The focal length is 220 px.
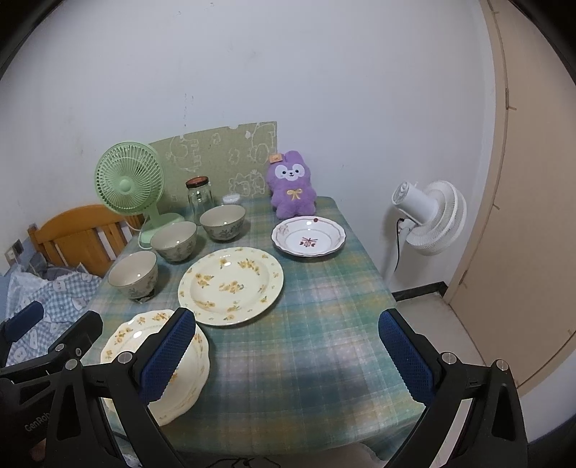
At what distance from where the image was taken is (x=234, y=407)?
0.238 m

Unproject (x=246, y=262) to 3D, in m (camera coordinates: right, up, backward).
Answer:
(-0.085, -0.034, -0.465)

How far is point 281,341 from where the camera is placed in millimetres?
328

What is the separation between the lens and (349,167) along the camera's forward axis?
2.432ft

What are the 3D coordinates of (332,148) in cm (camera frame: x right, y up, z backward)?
(15.6, 33.6, -69.9)

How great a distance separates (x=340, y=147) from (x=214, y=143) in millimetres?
424

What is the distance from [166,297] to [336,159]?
67.2 cm

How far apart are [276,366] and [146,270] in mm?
349

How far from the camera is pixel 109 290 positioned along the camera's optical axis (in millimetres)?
424

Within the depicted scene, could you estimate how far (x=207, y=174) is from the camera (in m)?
0.705

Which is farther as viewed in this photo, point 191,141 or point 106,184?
point 191,141

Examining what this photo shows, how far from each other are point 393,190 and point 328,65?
0.540 meters

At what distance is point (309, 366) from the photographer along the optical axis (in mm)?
289

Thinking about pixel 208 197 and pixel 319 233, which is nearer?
pixel 319 233

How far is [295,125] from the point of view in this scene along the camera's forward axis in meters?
0.644

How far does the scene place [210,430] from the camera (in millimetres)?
206

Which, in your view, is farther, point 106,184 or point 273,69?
point 273,69
